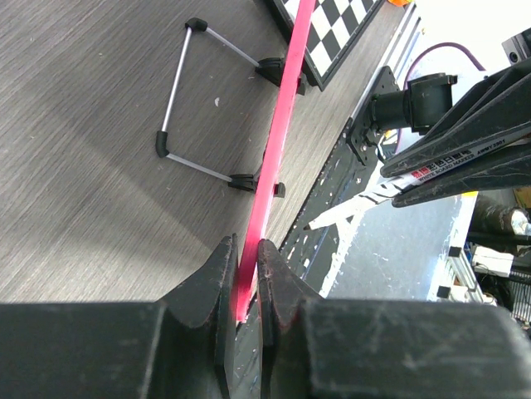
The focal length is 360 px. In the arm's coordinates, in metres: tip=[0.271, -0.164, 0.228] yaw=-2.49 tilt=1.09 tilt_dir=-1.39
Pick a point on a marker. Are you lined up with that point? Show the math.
Marker: at (384, 191)
Spot straight below the gripper: (245, 244)
Error right in the image ≈ 0.084 m
Error up in the image ≈ 0.026 m
Image right, in the arm's axes = (cos(yaw), sin(yaw)) = (cos(-2.49), sin(-2.49)) = (-0.795, -0.606)
Image up, in the arm's axes = (-sin(yaw), cos(yaw)) = (0.606, -0.795)
Move = error right × image right + error up × image up = 0.084 × (-0.795, -0.606) + 0.026 × (0.606, -0.795) = (-0.051, -0.072) m
Target = tip + move = (0.271, -0.164) + (-0.051, -0.072) = (0.220, -0.236) m
Length of the move = √((-0.051)² + (-0.072)²) = 0.088 m
Lined up (within 0.02 m)? 0.088 ≥ 0.02, so no
